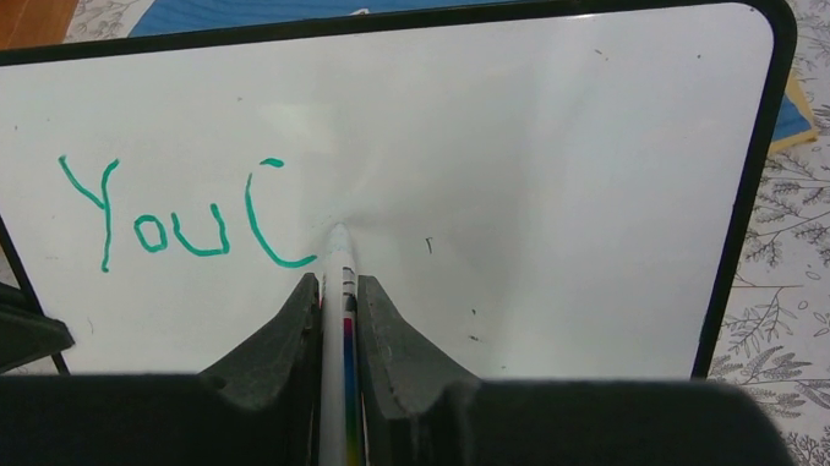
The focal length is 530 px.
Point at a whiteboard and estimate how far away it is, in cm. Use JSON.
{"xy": [524, 143], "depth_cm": 18.9}
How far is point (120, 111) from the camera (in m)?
0.20
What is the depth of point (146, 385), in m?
0.03
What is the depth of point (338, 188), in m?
0.20
